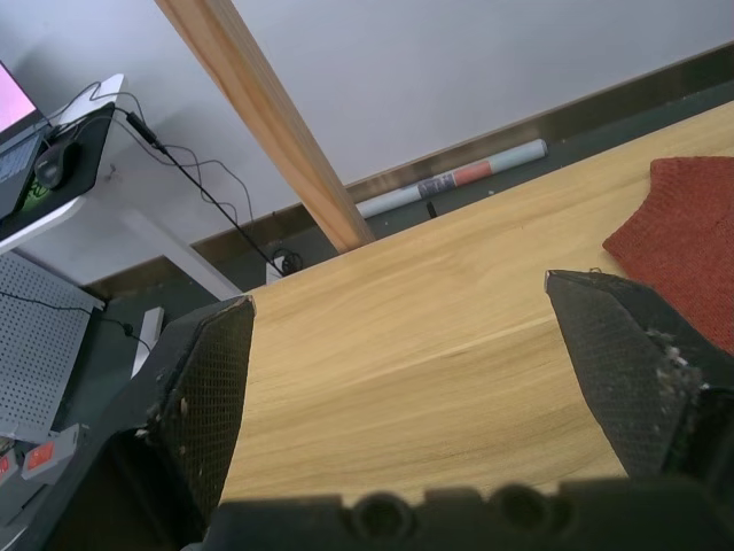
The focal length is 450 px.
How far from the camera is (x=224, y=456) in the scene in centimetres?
8.0

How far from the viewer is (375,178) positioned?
1.251 m

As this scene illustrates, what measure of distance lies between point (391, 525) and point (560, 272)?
0.073 metres

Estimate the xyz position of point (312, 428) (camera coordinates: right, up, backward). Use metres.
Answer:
(-0.035, -0.101, -0.292)

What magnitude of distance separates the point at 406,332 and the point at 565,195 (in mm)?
147

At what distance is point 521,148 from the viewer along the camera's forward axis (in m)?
1.205

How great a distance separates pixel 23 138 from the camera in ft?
2.898

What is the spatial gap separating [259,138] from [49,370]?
4.785 ft

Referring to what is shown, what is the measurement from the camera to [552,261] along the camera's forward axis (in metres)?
0.289

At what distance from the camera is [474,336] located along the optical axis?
0.282 m

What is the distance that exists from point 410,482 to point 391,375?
2.61 inches

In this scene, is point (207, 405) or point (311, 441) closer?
point (207, 405)

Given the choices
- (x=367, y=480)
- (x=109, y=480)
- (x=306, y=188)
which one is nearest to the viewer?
(x=109, y=480)

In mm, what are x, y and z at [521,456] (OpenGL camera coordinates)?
(80, -94, -232)

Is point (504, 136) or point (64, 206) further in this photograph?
point (504, 136)

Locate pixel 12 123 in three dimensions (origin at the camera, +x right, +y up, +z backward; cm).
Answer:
(-71.6, 30.4, -89.7)

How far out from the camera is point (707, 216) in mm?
261

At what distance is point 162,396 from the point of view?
6.7 centimetres

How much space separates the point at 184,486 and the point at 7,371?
1.604m

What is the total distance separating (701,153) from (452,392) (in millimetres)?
227

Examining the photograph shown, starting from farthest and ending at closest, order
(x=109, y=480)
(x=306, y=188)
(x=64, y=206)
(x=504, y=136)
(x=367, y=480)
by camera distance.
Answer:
1. (x=504, y=136)
2. (x=64, y=206)
3. (x=306, y=188)
4. (x=367, y=480)
5. (x=109, y=480)

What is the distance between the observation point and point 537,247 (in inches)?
11.80

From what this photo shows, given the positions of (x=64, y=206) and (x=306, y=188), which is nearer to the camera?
(x=306, y=188)
